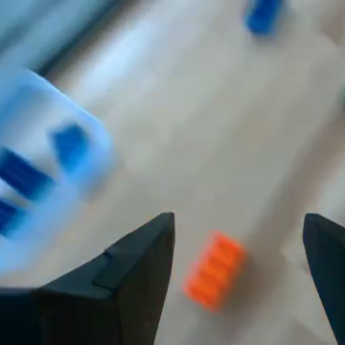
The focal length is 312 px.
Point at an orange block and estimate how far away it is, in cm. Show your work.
Pixel: (216, 270)
Endpoints: (198, 302), (232, 239)
Size in the image = √((232 - 198)² + (302 - 239)²) = 72 px
True size ≈ 6.6 cm
Depth = focal length · true size / size in the image = 312 · 6.6 / 72 = 28.6 cm
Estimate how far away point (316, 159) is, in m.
0.34
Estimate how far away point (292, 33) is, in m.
0.39
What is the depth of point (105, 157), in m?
0.36
